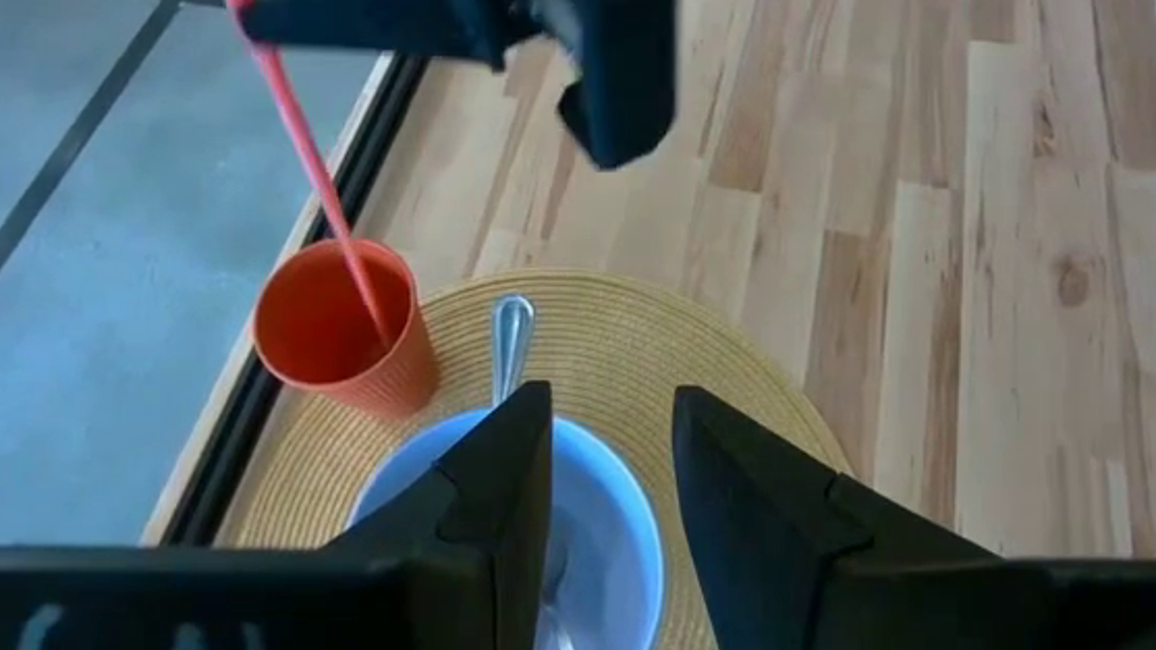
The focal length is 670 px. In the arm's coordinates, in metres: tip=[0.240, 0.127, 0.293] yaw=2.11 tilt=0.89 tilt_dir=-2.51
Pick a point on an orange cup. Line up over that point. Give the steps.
Orange cup: at (337, 325)
Where the gripper would land: (646, 601)
Offset right in the picture ≈ -0.170 m
Offset up in the picture ≈ 0.151 m
Picture right, in the arm's axes = (cos(yaw), sin(yaw)) = (cos(2.11), sin(2.11)) = (-0.513, 0.858)
Picture up, in the arm's axes = (-sin(yaw), cos(yaw)) = (-0.858, -0.513)
Move = offset right × picture right + offset up × picture up = -0.170 × (-0.513, 0.858) + 0.151 × (-0.858, -0.513) = (-0.042, -0.223) m
Goal = tip + move = (0.240, 0.127) + (-0.042, -0.223) = (0.198, -0.096) m
Distance to move = √((-0.042)² + (-0.223)²) = 0.227 m
Lined up already (within 0.02 m)? 0.227 ≥ 0.02, so no
